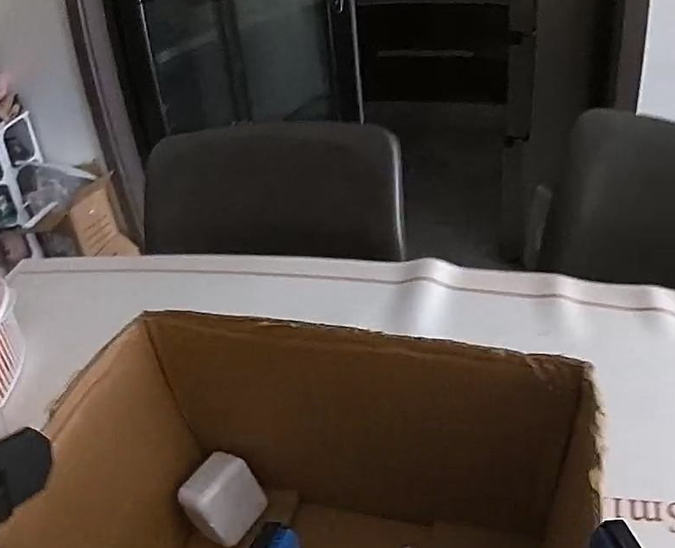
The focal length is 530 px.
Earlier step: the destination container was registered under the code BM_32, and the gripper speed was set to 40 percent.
Tell me how far it is between the open cardboard box at [350, 421] and the spot at [225, 414]. (Unit: cm) approximately 8cm
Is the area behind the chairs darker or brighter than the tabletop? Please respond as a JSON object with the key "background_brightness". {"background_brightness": "darker"}
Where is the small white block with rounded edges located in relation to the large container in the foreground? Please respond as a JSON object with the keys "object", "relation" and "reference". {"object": "white block", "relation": "in", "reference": "large container"}
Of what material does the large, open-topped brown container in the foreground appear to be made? Cardboard
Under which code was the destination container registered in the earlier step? BM_32
